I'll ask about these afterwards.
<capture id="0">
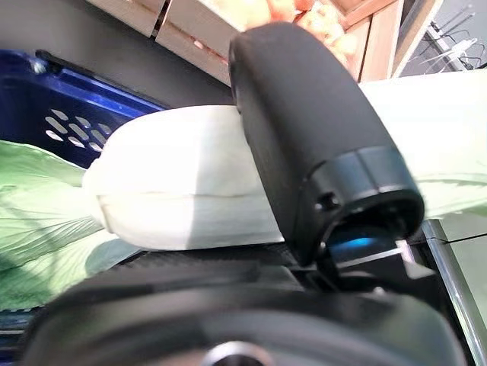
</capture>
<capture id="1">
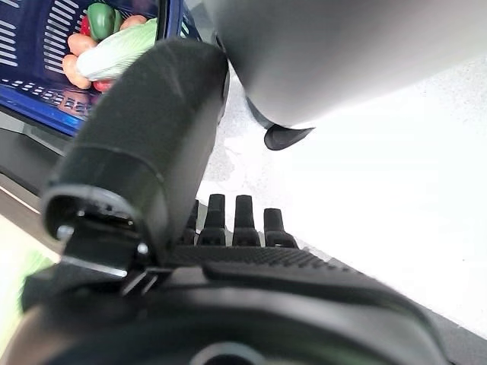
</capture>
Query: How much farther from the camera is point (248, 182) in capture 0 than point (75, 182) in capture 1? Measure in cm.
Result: 4.1
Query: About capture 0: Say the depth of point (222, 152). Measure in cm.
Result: 9.2
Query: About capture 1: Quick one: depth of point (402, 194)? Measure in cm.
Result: 54.9
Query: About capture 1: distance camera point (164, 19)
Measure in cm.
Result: 30.3
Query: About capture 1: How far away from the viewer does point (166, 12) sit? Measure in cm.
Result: 30.1
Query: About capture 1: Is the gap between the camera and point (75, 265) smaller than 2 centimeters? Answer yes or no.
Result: No.
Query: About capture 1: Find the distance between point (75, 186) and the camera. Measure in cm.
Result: 4.8
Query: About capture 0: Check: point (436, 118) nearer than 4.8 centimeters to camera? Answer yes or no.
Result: No.
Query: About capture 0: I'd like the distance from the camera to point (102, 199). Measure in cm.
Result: 9.4
